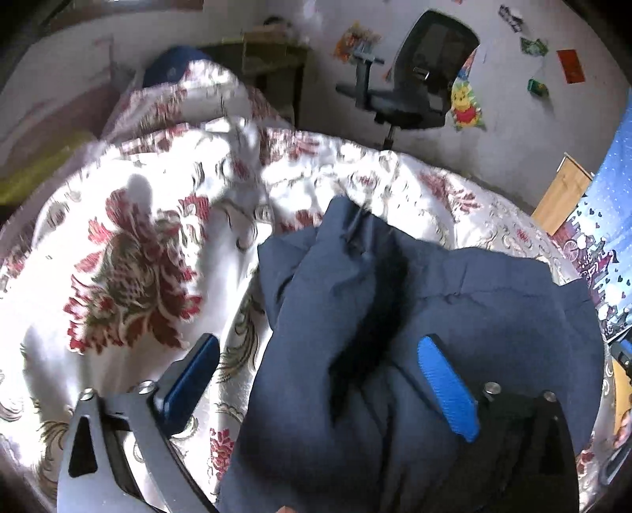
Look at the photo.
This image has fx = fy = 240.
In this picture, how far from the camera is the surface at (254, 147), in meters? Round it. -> approximately 0.42 m
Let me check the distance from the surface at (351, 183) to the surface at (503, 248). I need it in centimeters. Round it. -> approximately 30 cm
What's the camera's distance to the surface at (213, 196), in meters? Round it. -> approximately 0.23 m
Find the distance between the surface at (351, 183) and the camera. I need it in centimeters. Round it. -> approximately 42 cm
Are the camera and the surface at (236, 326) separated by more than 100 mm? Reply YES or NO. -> YES
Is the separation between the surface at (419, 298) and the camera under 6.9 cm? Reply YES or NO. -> NO
